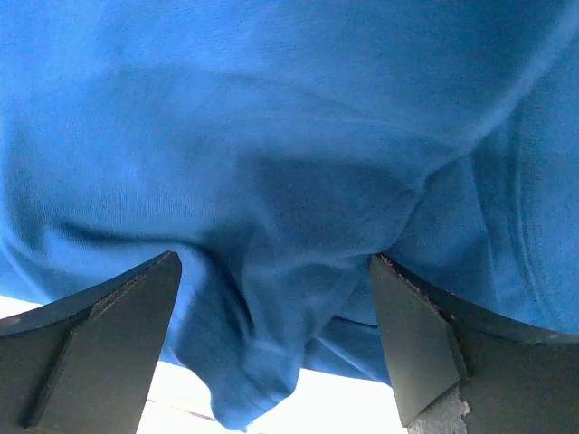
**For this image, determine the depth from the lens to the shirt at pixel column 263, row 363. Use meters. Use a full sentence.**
In this image, the depth of the shirt at pixel column 263, row 363 is roughly 0.171 metres.

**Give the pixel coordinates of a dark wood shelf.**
I can't spot any dark wood shelf.

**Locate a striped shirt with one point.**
I can't answer that: there isn't a striped shirt in the photo.

